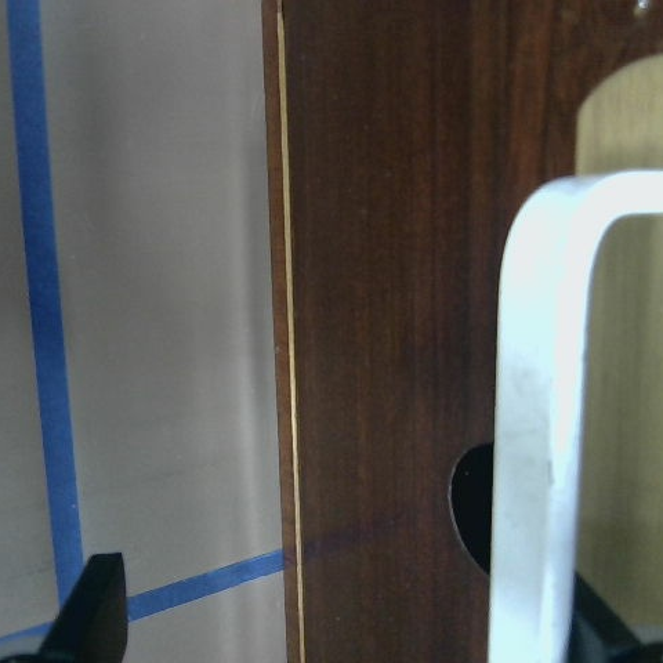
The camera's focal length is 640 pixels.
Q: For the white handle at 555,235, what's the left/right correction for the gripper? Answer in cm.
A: right 3.6
